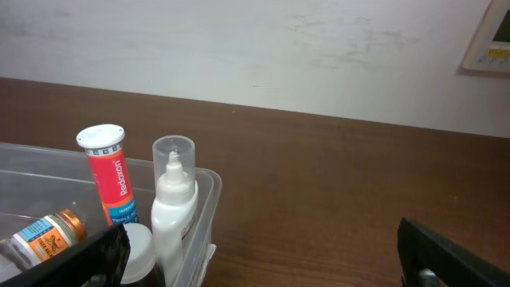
* **TCP to the container located at column 46, row 174 along tool axis:** 155 millimeters
* **gripper lateral delta to the container located at column 46, row 174:** 215 millimeters to the left
